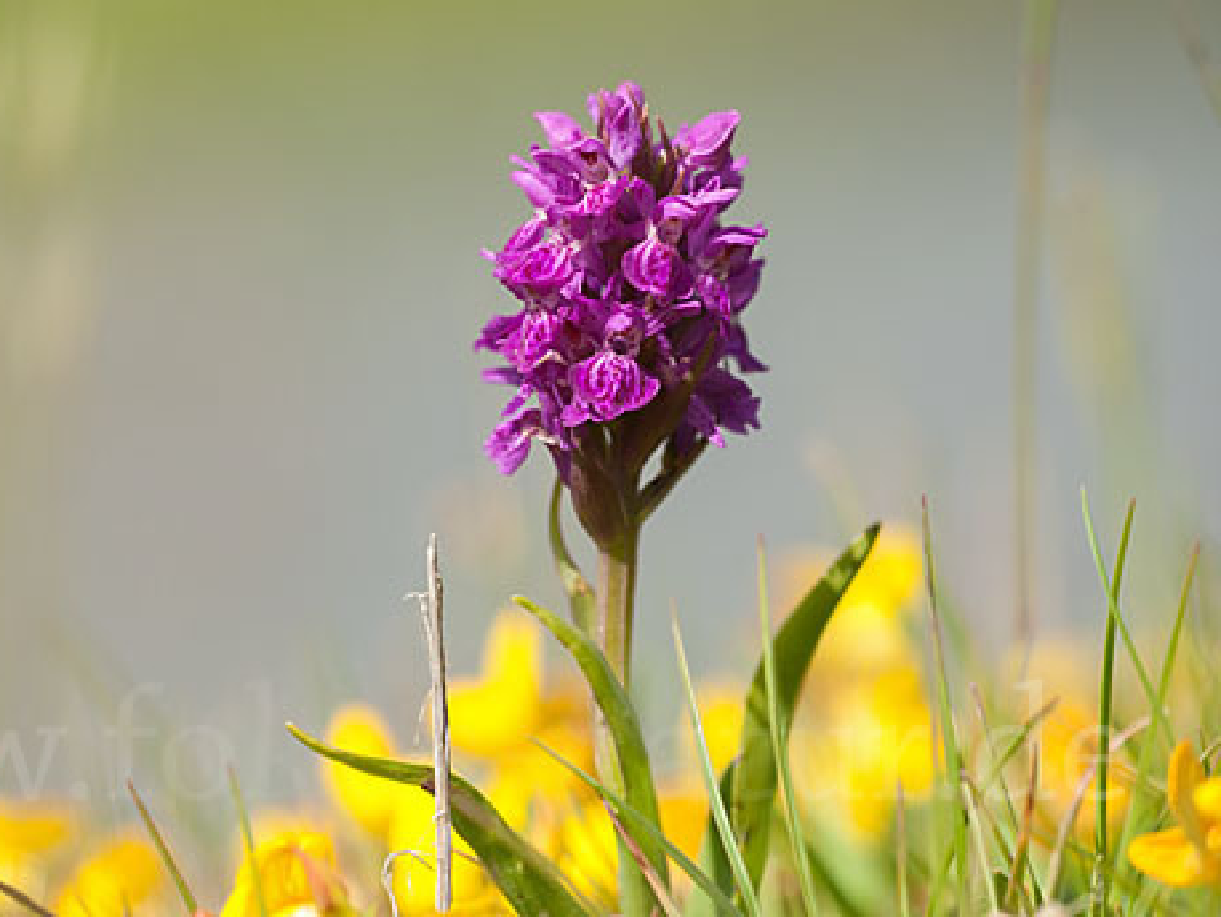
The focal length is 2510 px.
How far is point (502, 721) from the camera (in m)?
0.412
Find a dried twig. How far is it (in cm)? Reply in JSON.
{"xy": [438, 729], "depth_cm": 32.1}
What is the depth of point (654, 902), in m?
0.348
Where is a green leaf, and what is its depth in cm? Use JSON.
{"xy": [785, 702], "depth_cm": 35.8}
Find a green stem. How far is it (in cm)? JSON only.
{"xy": [622, 665], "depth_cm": 35.9}
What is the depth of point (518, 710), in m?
0.412
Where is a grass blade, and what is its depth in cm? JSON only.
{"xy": [790, 809], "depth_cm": 32.3}
